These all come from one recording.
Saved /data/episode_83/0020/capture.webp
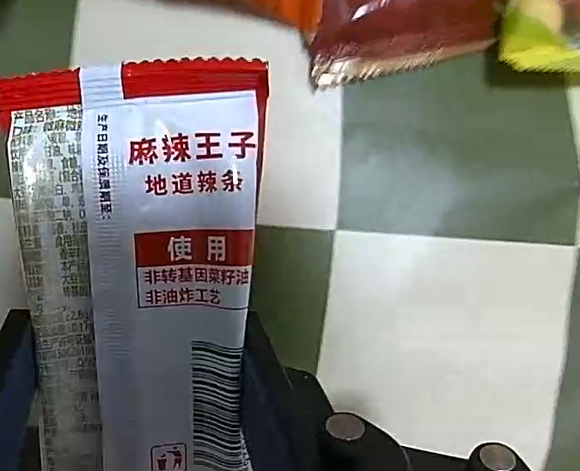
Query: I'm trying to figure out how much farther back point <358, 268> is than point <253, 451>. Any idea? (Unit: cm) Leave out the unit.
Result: 5.7
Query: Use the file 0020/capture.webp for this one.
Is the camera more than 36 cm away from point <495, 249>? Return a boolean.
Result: false
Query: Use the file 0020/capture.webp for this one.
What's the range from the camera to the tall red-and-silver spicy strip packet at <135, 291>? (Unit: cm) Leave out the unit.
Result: 9.6
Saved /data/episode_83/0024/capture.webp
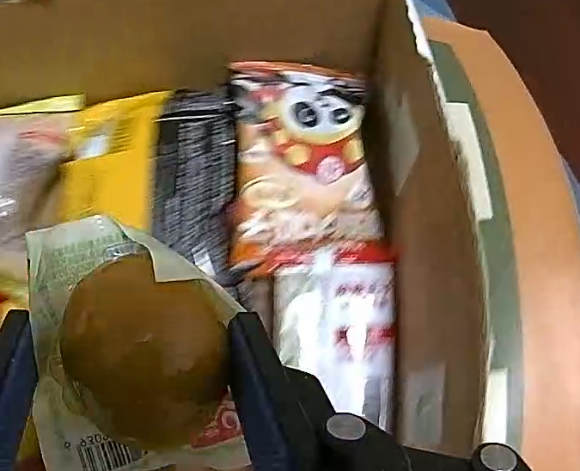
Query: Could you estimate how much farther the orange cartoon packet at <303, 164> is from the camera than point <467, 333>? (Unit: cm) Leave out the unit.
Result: 9.3
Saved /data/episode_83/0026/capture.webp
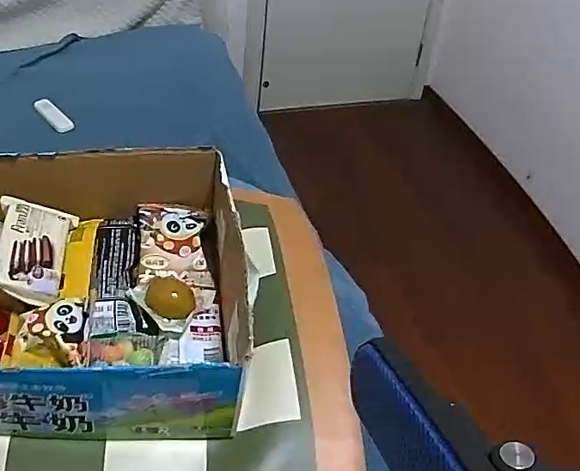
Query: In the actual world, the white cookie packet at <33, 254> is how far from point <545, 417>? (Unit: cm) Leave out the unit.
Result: 147.3
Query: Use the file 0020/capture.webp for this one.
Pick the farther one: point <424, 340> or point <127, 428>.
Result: point <424, 340>
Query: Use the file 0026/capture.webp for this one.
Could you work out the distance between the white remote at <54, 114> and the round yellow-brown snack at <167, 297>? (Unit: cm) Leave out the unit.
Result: 99.5
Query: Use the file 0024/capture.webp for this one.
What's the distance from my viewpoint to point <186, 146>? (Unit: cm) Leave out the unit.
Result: 25.0
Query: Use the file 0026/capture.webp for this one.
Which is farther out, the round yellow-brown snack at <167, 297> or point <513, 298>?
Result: point <513, 298>
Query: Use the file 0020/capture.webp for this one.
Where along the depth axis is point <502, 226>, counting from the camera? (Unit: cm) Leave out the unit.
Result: 15.5
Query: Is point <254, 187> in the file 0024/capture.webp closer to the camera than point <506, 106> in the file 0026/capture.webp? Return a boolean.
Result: true
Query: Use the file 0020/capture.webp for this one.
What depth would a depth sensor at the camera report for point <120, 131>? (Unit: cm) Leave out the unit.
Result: 9.1
